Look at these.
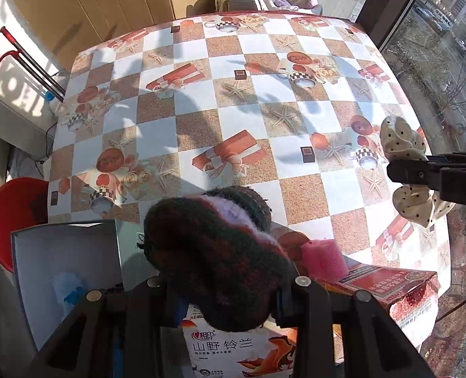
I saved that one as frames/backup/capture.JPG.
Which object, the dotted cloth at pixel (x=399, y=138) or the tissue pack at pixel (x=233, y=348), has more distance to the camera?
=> The tissue pack is further away.
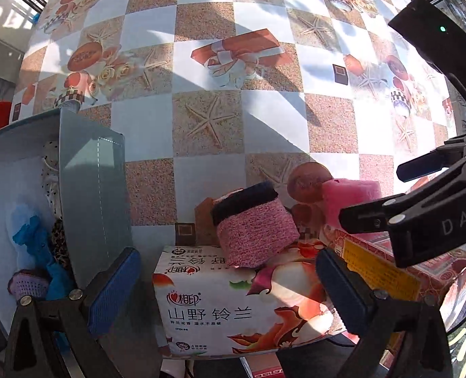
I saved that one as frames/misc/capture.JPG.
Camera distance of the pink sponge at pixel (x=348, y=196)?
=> It's 15.9cm away.
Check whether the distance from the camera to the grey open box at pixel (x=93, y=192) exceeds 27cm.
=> Nope.
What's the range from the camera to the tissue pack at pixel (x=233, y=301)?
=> Estimated at 13.6cm.
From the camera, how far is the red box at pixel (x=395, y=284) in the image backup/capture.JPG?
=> 13.8cm or so.
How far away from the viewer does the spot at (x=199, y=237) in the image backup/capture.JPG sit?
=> About 6.6cm.
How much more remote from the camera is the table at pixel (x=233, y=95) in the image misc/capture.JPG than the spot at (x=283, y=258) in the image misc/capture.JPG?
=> Around 2.8cm, I think.
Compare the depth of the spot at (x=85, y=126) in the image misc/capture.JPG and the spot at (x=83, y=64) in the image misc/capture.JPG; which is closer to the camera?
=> The spot at (x=85, y=126) in the image misc/capture.JPG is closest.
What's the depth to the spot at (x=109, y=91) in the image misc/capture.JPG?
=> Close to 17.4cm.
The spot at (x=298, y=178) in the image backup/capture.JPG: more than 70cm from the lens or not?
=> Nope.
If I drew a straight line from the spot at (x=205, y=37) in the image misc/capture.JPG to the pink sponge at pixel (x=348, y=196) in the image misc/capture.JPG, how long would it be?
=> Around 21.1cm.
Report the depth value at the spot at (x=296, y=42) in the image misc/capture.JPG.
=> Close to 18.6cm.
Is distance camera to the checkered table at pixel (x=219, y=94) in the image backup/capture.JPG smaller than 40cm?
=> Yep.
